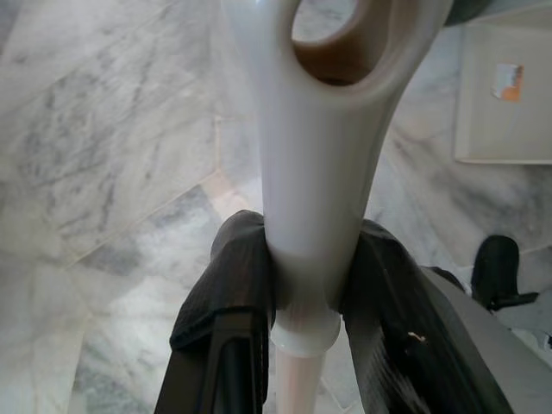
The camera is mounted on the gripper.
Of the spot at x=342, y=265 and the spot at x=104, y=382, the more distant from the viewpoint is the spot at x=104, y=382.
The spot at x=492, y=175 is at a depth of 636 mm.
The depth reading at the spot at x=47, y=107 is 700 mm.
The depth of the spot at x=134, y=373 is 701 mm.
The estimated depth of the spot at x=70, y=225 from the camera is 702 mm.
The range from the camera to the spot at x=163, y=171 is 684 mm.
